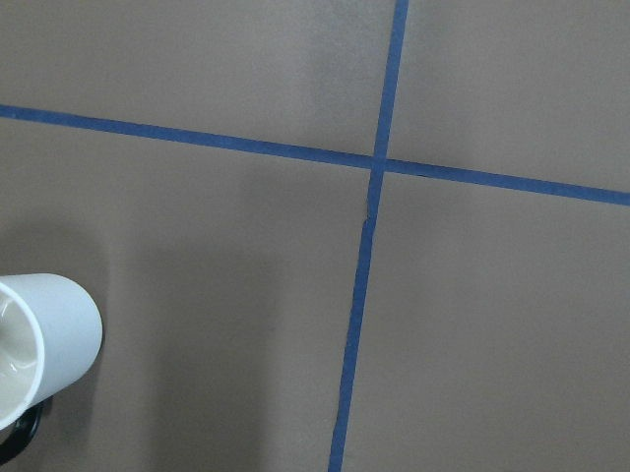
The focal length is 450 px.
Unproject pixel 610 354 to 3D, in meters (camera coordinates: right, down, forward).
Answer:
(0.228, 0.093, 0.351)

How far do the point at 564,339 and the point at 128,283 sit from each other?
341 millimetres

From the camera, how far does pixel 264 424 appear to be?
35.0cm

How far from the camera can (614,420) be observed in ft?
1.146

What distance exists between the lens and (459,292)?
0.352 m

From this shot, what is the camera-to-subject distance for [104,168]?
0.356 meters

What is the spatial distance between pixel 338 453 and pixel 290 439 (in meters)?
0.038

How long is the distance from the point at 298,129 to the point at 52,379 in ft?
0.801

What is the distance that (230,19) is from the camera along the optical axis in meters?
0.359

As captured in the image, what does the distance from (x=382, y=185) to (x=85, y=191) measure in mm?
232

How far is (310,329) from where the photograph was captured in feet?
1.156

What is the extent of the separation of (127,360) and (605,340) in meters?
0.371

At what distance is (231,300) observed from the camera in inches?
13.90

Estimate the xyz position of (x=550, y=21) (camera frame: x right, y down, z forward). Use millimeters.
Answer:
(185, -168, 357)

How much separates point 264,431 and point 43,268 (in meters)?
0.213

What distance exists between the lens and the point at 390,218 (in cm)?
35.4

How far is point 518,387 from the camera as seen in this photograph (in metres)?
0.350

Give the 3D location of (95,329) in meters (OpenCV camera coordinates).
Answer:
(-0.164, 0.071, 0.339)
